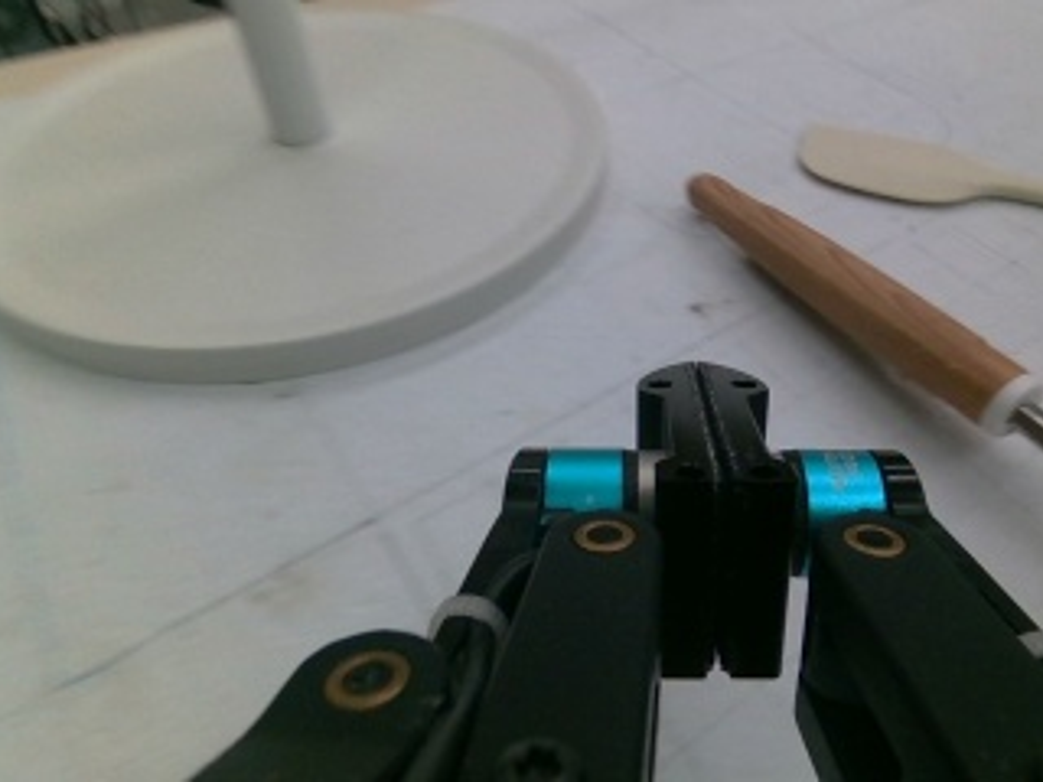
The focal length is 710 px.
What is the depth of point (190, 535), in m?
0.155
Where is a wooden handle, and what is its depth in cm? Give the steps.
Location: (901, 330)
Edge pixels: (839, 329), (877, 272)
Size in the image = √((877 − 839)² + (329 − 272)²) = 69 px
Physical size ≈ 1.8 cm
Depth = focal length × physical size ÷ size in the image = 710 × 1.8 ÷ 69 = 18.5 cm
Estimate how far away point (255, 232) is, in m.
0.206
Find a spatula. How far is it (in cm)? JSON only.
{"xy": [901, 171], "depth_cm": 25.3}
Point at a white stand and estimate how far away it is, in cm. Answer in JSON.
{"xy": [200, 252], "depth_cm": 20.0}
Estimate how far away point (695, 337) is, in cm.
20.0
